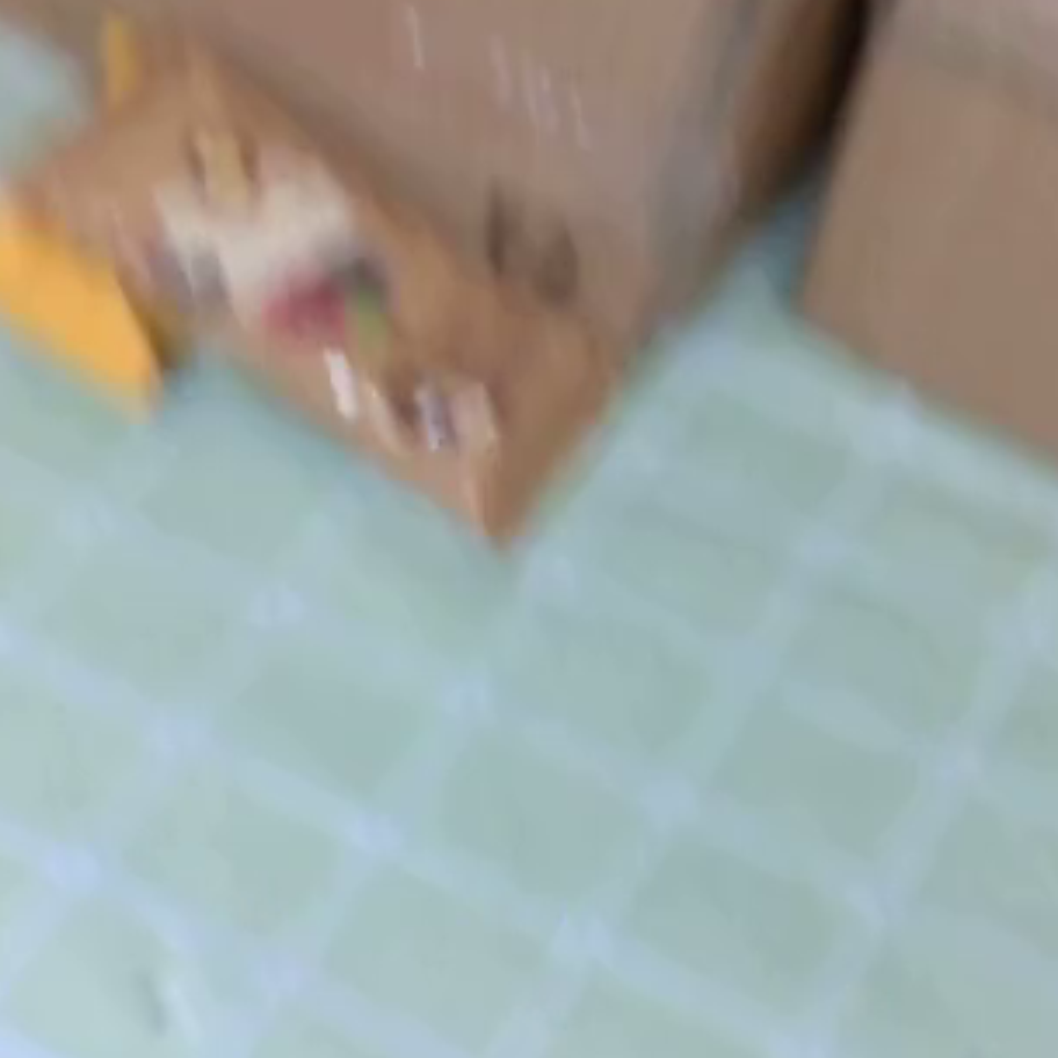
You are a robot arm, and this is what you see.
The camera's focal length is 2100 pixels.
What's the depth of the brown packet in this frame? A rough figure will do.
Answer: 47 centimetres from the camera.
